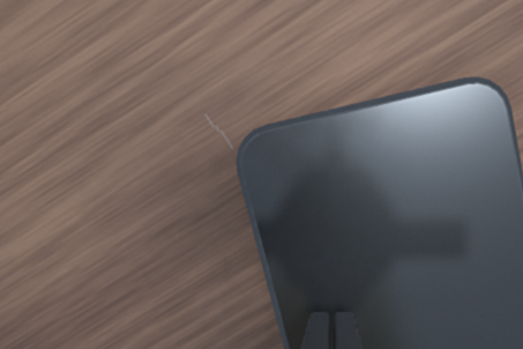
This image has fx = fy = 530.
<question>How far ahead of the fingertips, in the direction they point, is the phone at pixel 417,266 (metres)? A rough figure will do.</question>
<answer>0.01</answer>
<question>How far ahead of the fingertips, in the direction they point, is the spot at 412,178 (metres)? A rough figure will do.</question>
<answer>0.01</answer>
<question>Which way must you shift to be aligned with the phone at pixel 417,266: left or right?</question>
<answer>right</answer>
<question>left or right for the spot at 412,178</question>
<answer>right</answer>
